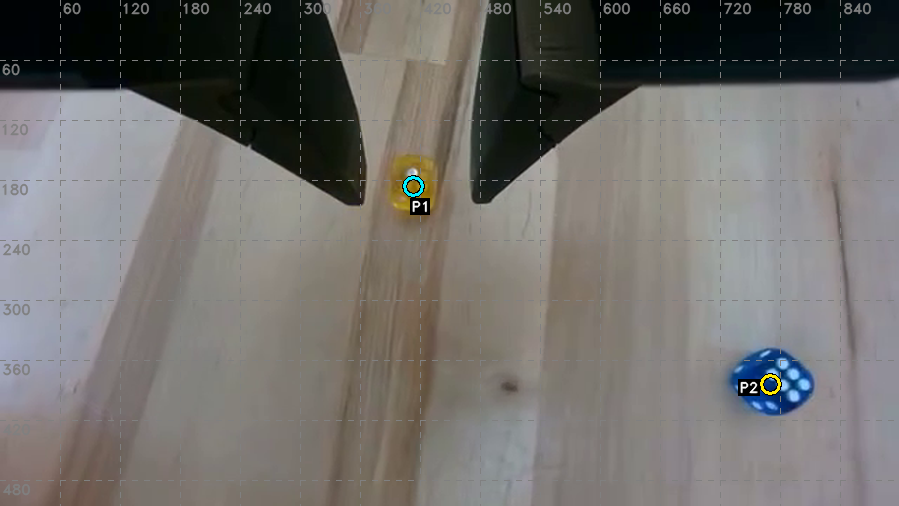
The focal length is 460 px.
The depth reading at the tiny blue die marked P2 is 124 mm.
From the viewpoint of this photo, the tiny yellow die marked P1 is 148 mm away.
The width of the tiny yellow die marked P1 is 15 mm.
